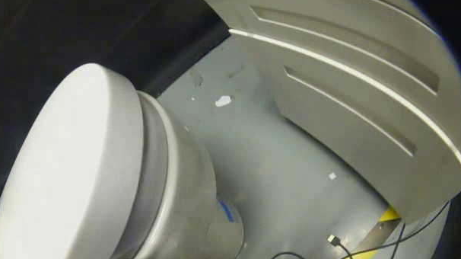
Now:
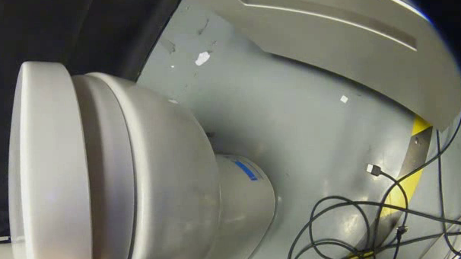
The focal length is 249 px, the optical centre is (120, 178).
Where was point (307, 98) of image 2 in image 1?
[300, 164]
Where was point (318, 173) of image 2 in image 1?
[285, 230]
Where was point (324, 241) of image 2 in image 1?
out of view
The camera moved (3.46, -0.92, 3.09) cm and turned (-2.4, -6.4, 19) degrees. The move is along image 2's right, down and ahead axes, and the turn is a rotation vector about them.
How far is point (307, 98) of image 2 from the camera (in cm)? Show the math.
Same point in image 1: (300, 164)
Lens distortion: too large to triangulate
Depth ~ 22.5 cm
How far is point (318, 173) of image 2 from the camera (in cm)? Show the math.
Same point in image 1: (285, 230)
Lens distortion: too large to triangulate
Depth ~ 22.3 cm
